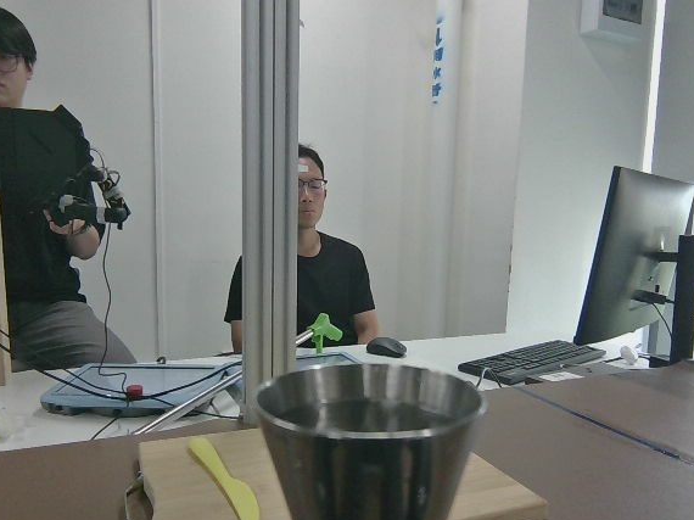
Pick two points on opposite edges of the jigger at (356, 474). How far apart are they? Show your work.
Actual size ≈ 3.6 cm
Edges: (278, 474), (460, 474)
Size in pixels = 460 - 278 = 182 px
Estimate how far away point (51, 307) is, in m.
1.481
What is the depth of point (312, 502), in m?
0.108
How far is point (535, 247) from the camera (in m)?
2.487
